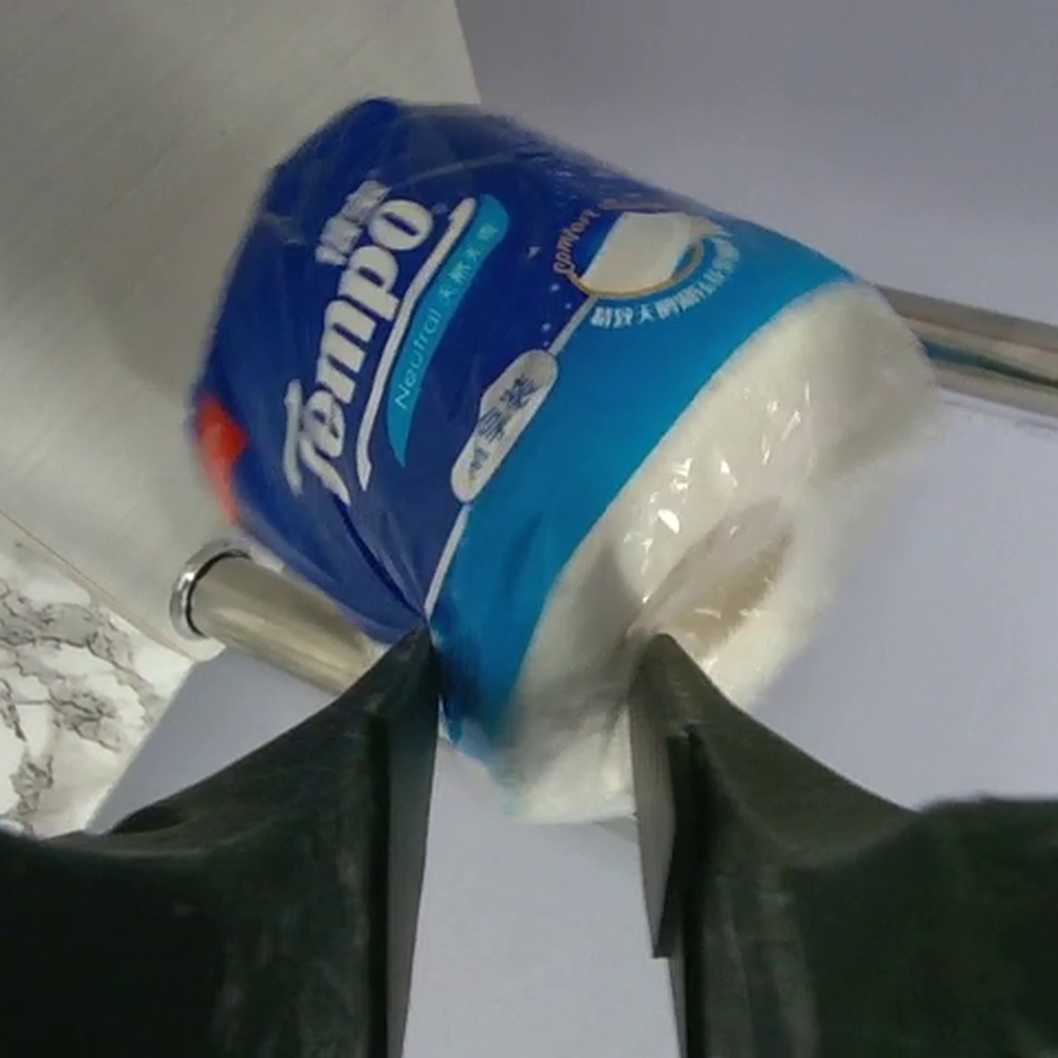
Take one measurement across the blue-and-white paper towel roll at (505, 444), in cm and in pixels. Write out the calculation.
Actual size ≈ 11.8 cm
Edges: (227, 293), (816, 613)
Size in pixels = √((816 − 227)² + (613 − 293)²) = 670 px
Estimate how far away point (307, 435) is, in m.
0.138
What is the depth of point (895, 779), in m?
0.322
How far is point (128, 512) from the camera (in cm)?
21.3
